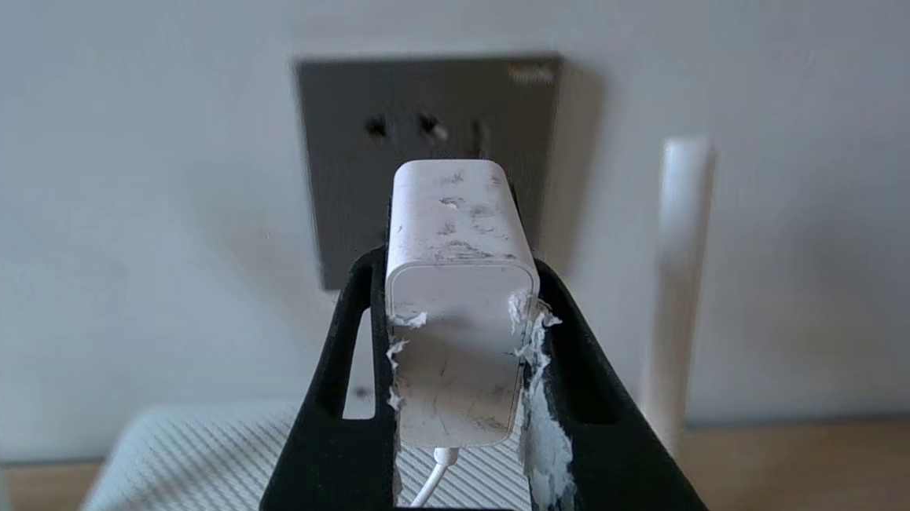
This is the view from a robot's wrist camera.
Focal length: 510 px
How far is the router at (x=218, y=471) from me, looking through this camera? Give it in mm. ~237 mm
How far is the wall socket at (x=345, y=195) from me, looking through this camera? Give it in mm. ~193 mm
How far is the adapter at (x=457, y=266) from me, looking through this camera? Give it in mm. ~96 mm
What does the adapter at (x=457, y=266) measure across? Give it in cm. ~2.8 cm
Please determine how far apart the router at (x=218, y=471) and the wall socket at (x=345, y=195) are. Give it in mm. ~143 mm
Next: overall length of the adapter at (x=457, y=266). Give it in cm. ~6.8 cm
